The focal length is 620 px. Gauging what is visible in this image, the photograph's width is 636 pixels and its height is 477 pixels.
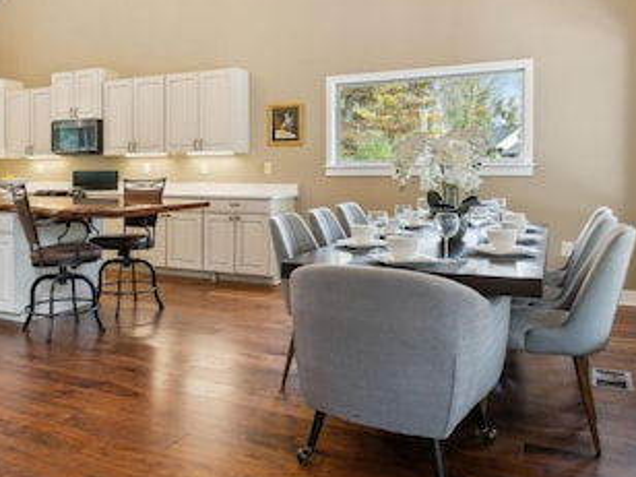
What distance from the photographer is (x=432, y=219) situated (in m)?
4.39

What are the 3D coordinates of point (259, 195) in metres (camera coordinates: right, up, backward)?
(-0.62, 0.45, -6.23)

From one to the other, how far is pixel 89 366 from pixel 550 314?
8.24 ft

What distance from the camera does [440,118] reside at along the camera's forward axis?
6.02m

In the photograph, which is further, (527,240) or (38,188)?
(38,188)

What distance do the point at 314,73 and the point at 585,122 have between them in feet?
8.22

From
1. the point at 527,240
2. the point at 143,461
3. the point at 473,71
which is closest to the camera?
the point at 143,461

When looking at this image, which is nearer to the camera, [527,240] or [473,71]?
[527,240]

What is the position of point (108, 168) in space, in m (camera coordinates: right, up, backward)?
(-2.68, 0.90, -7.50)

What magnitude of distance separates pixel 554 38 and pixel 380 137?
1.71m

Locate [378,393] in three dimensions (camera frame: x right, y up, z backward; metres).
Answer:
(0.20, -0.54, -2.34)

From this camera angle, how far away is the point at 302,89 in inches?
254

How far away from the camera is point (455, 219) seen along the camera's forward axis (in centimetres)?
317

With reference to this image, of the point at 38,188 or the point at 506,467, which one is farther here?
the point at 38,188

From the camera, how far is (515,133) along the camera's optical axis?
227 inches

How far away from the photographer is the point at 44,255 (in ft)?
14.0

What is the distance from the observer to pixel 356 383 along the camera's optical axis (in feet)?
7.74

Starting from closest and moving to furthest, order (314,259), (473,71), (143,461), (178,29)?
(143,461)
(314,259)
(473,71)
(178,29)

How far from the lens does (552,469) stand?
8.75ft

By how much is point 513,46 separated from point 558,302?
2968 mm

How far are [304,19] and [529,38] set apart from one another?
85.2 inches

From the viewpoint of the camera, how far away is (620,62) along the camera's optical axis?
215 inches

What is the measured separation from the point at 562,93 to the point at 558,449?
363 cm
